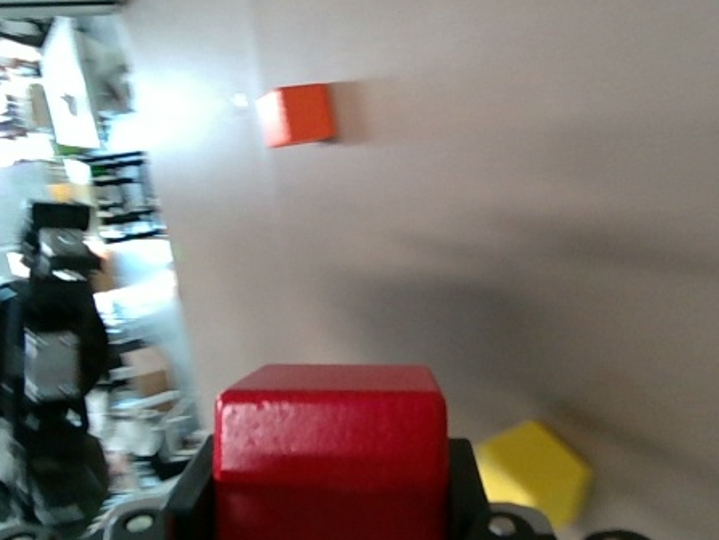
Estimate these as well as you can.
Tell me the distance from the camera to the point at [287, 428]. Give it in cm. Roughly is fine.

14 cm

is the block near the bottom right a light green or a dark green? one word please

yellow

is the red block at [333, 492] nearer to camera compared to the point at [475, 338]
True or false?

True

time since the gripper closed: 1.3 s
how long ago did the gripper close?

1.3 s ago

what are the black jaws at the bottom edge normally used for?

gripping and picking things up

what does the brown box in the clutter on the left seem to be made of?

cardboard

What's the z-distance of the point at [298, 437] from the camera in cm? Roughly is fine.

14 cm

